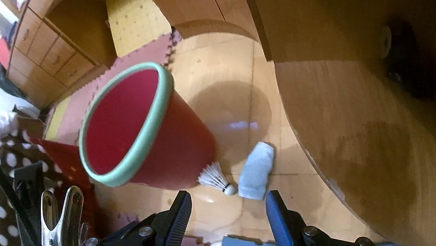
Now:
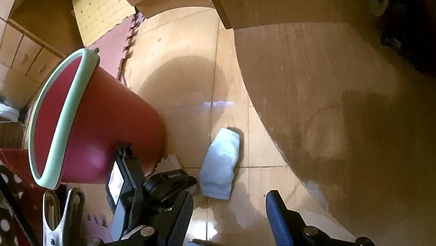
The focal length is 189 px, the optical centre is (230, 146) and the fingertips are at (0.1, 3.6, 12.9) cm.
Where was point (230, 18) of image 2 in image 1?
[273, 53]
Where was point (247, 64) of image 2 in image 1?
[286, 91]
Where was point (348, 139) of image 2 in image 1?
[364, 153]
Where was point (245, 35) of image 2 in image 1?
[284, 68]
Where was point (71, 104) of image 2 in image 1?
[157, 116]
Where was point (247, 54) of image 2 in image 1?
[285, 83]
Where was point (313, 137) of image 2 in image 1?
[336, 150]
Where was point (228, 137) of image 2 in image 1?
[264, 149]
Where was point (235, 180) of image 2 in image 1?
[268, 184]
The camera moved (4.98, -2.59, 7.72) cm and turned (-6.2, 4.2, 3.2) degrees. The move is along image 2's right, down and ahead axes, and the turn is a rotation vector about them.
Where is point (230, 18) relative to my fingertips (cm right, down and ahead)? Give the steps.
In image 1: (273, 53)
Lens distortion: too large to triangulate
Depth: about 24.6 cm
Right of the camera: about 0.0 cm
Down from the camera: about -20.1 cm
From the fingertips = (right, down, depth) - fingertips = (0.0, -20.1, 24.6) - (0.1, 3.6, 12.9) = (-0.1, -23.7, 11.7) cm
Between the fingers? no
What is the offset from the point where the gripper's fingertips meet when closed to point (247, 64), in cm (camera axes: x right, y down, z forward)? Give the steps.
In image 1: (286, 91)
Lens distortion: too large to triangulate
Depth: about 24.2 cm
Right of the camera: about 2.4 cm
Down from the camera: about -11.3 cm
From the fingertips = (right, down, depth) - fingertips = (2.4, -11.3, 24.2) - (0.1, 3.6, 12.9) = (2.3, -14.9, 11.3) cm
Between the fingers? no
